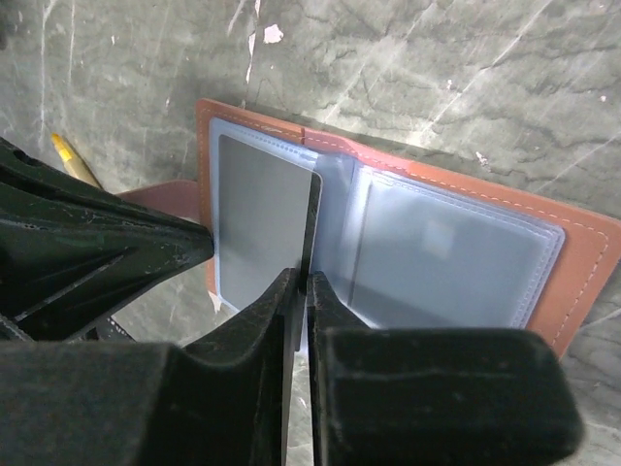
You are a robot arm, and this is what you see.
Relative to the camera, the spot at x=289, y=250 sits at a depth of 15.6 centimeters.
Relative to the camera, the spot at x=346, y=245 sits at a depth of 14.4 centimeters.
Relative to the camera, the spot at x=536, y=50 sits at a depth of 9.5 centimeters.
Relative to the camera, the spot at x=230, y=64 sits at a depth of 15.3 centimeters.
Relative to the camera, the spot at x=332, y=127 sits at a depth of 13.6 centimeters.
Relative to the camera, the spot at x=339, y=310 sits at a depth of 9.9 centimeters.
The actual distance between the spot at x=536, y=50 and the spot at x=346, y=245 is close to 8.3 centimeters.
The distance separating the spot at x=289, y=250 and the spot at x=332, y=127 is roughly 5.2 centimeters.
